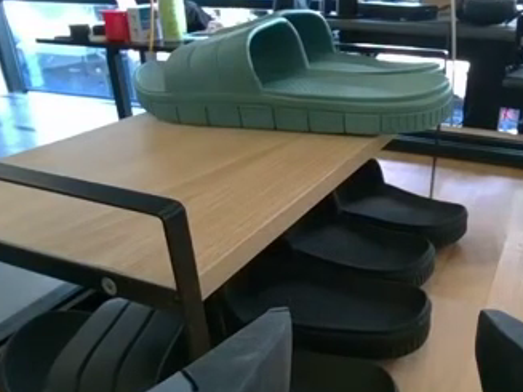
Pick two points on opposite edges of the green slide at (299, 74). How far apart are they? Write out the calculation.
True size ≈ 23.6 cm
Opposite edges: (141, 66), (448, 83)
Size in pixels = √((448 - 141)² + (83 - 66)²) = 307 px
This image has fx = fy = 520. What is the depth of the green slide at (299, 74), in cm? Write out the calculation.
Distance = focal length · true size / size in pixels = 520 · 23.6 / 307 = 40.0 cm
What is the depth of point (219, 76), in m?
0.37
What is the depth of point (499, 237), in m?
0.54
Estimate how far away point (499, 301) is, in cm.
43.5
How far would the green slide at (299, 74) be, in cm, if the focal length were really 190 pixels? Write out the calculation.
Distance = focal length · true size / size in pixels = 190 · 23.6 / 307 = 14.6 cm
